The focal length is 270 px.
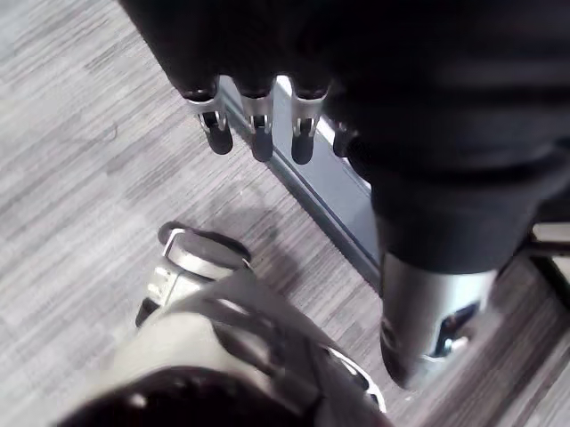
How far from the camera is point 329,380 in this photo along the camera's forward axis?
0.523ft

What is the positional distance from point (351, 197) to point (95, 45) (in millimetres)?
584

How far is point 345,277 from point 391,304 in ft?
1.600

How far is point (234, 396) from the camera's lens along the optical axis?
13.0cm

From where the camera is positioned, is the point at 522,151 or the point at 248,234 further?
the point at 248,234

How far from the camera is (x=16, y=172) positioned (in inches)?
19.53

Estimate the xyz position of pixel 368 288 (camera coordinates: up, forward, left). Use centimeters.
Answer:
(-14.4, 58.1, -16.3)

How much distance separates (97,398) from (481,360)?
75.8 cm

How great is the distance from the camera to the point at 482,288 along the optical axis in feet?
0.293

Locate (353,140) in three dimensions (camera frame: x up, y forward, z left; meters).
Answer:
(0.023, 0.077, -0.017)

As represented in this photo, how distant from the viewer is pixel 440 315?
0.317 feet

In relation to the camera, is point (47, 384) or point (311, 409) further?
point (47, 384)

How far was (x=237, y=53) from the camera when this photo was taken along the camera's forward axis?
79mm

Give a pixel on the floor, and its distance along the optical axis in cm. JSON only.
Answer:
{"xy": [72, 133], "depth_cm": 51.9}

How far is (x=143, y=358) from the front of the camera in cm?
15.3

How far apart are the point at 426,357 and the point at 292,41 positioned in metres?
0.124

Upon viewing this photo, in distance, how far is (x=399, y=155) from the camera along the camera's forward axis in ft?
0.220

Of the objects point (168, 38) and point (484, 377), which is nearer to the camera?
point (168, 38)
